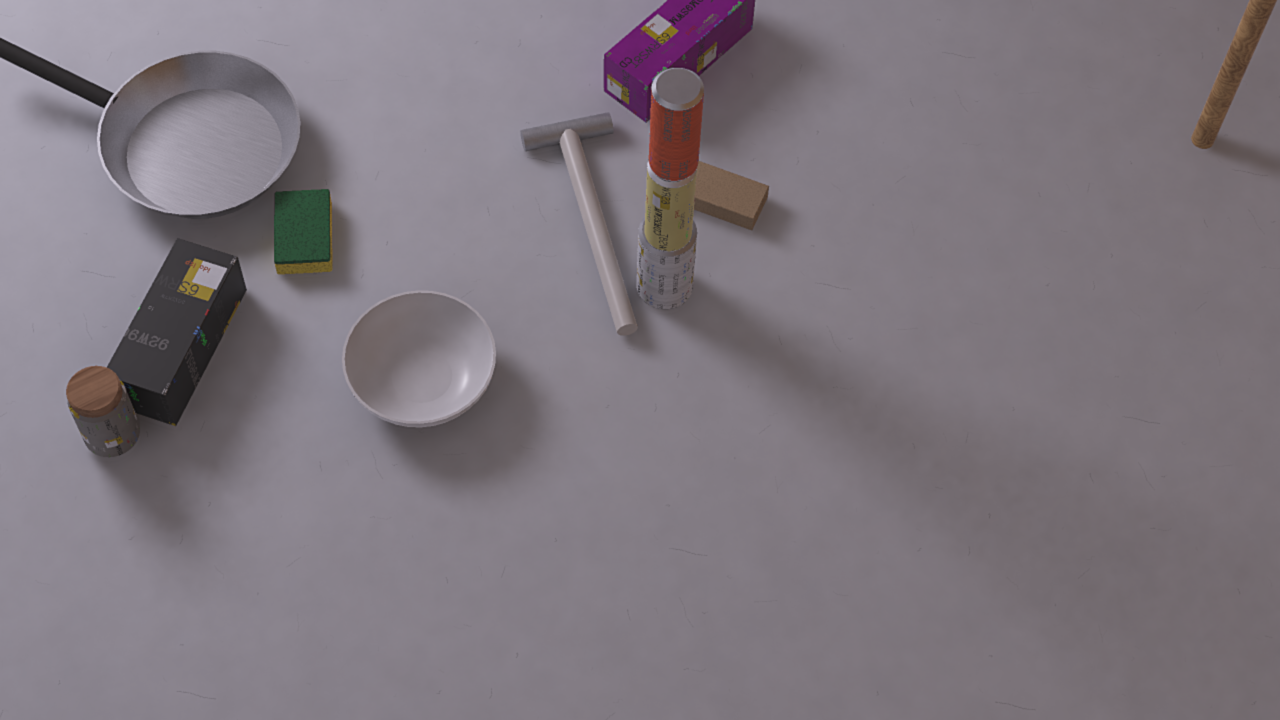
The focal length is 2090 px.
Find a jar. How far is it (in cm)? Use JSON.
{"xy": [102, 411], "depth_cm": 223.2}
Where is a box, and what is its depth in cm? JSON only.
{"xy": [178, 329], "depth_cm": 231.9}
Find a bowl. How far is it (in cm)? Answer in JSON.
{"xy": [419, 358], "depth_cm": 238.7}
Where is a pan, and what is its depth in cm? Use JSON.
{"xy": [187, 129], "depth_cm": 253.8}
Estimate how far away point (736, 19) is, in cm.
257.8
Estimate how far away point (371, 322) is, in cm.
237.4
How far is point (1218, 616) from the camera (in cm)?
225.4
